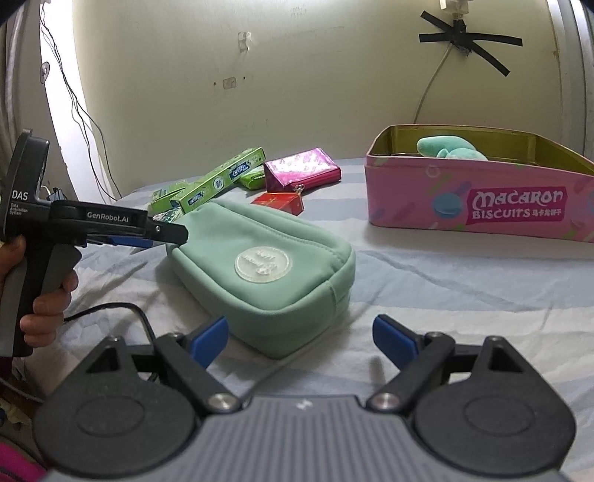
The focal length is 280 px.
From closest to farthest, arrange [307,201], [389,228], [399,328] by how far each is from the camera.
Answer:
[399,328]
[389,228]
[307,201]

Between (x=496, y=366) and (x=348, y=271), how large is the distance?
0.097 meters

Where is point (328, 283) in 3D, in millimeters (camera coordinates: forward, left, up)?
(156, -14, -15)

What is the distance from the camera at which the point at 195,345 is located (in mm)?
93

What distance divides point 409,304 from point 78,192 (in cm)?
89.4

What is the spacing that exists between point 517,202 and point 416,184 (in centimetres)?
10.0

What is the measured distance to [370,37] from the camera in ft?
1.277

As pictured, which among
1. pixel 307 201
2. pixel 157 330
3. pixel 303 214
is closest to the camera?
pixel 157 330

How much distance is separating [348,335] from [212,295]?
3.40 inches

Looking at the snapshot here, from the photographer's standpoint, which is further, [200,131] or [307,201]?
[200,131]

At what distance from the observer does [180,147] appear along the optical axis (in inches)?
24.46

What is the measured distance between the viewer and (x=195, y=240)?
0.214 meters

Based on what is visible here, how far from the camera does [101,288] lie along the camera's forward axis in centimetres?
27.0

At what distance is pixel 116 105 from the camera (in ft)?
1.903

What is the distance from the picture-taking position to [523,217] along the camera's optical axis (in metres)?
0.196

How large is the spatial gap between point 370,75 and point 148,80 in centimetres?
54.5

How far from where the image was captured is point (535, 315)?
0.452 feet

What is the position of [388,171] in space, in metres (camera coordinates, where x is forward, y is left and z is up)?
(0.233, -0.077, 0.077)

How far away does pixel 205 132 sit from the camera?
1.919 feet

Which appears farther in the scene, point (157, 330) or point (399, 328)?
point (157, 330)

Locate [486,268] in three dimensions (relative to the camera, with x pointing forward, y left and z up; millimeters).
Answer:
(187, -147, -9)

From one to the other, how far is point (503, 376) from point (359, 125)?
53.9 centimetres
